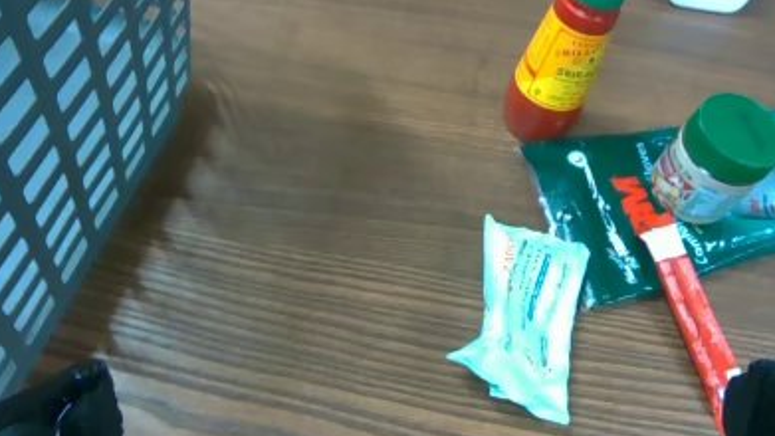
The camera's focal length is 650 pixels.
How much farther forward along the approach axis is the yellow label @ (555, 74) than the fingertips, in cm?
roughly 38.0 centimeters
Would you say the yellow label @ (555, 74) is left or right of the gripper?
right
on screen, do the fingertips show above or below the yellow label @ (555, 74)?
below
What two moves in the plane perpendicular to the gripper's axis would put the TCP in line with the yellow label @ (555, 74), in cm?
8.9 centimeters right / 7.4 centimeters down
